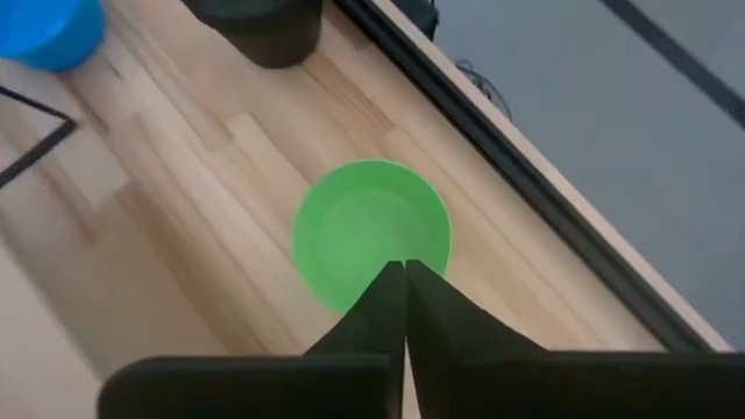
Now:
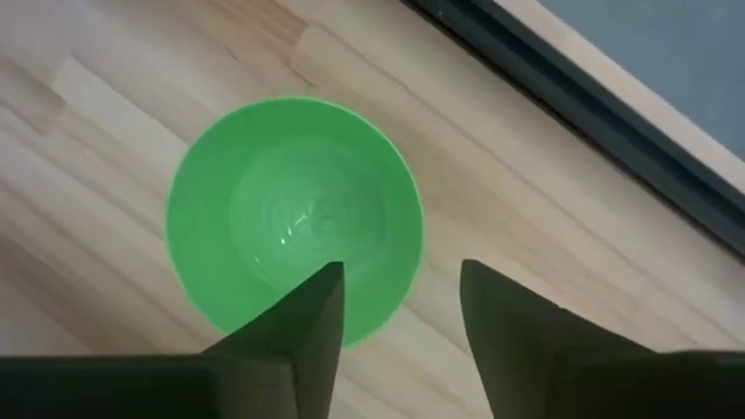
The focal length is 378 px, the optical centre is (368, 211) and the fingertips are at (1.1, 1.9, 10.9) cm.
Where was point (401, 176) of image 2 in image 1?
[443, 229]
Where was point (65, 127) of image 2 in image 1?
[228, 152]
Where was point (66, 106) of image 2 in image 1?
[233, 140]
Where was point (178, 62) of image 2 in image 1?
[311, 130]
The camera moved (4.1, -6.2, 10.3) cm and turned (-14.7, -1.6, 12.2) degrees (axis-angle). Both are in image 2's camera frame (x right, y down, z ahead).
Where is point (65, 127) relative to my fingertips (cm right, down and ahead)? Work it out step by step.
In image 1: (228, 152)
Lens distortion: small
With the camera's turn undone = (228, 152) rotated by (14.7, 1.6, -12.2) degrees = (211, 81)
Parallax in x = 211 - 65 = 146 px
Pixels from centre = 211 - 368 = -157 px
Depth = (focal length · move right - pixels from centre · move ahead) / parallax = (378 · 4.1 - (-157) · 10.3) / 146 = (1549.8 - (-1617.1)) / 146 = 3166.9 / 146 = 21.7 cm
Right of the camera ≈ -17.6 cm
Down from the camera ≈ -4.9 cm
From the fingertips = (right, down, depth) - fingertips = (-17.6, -4.9, 21.7) - (1.1, 1.9, 10.9) = (-18.7, -6.8, 10.8) cm
Between the fingers? no
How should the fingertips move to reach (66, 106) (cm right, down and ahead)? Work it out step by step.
In image 1: (233, 140)
Lens distortion: small
With the camera's turn undone = (233, 140) rotated by (14.7, 1.6, -12.2) degrees = (212, 67)
Parallax in x = 212 - 66 = 146 px
Pixels from centre = 212 - 368 = -156 px
Depth = (focal length · move right - pixels from centre · move ahead) / parallax = (378 · 4.1 - (-156) · 10.3) / 146 = (1549.8 - (-1606.8)) / 146 = 3156.6 / 146 = 21.6 cm
Right of the camera ≈ -17.5 cm
Down from the camera ≈ -6.1 cm
From the fingertips = (right, down, depth) - fingertips = (-17.5, -6.1, 21.6) - (1.1, 1.9, 10.9) = (-18.6, -8.0, 10.7) cm
Between the fingers? no
